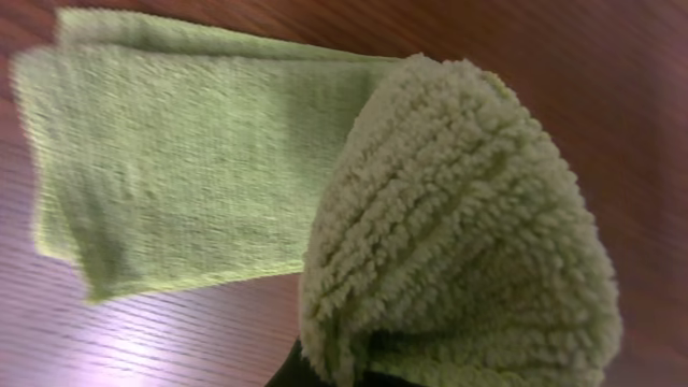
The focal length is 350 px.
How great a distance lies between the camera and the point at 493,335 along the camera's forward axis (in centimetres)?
7.9

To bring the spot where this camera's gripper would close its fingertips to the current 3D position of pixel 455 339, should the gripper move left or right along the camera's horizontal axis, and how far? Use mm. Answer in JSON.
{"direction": "right", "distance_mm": 27}

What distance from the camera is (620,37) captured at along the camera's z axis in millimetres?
203

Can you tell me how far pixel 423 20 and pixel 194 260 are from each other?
6.42 inches

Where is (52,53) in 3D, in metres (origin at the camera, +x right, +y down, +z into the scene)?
(-0.117, -0.056, 0.140)

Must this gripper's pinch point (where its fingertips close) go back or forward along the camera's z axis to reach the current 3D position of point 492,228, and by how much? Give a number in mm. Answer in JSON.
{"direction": "back", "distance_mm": 18}

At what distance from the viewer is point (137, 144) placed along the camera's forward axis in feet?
0.492

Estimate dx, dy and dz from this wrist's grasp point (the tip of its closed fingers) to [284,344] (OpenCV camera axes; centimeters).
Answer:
(-3.0, 4.8, 9.4)

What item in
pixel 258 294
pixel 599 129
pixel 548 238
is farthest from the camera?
pixel 599 129

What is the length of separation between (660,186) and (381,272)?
0.259 meters

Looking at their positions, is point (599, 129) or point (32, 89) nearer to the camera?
point (32, 89)

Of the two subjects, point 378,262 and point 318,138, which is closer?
point 378,262

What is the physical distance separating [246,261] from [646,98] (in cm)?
26.0

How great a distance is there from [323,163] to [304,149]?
0.012 metres

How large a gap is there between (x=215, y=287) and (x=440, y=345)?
5.02 inches

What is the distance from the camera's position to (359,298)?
7.7cm

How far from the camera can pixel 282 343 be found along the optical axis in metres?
0.188

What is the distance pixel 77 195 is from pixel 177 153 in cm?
4.4

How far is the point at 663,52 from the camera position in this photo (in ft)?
0.698

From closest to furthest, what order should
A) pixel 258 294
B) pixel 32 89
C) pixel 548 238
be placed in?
pixel 548 238, pixel 32 89, pixel 258 294

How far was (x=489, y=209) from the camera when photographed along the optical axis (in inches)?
3.01

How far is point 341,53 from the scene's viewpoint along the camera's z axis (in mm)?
168

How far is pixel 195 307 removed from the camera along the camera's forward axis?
174 millimetres

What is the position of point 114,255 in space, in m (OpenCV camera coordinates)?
(-0.103, 0.029, 0.157)

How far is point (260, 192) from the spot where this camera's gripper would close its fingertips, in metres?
0.091

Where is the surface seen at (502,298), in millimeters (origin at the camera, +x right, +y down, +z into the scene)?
(36, 24, 78)

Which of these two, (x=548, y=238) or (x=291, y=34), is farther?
(x=291, y=34)
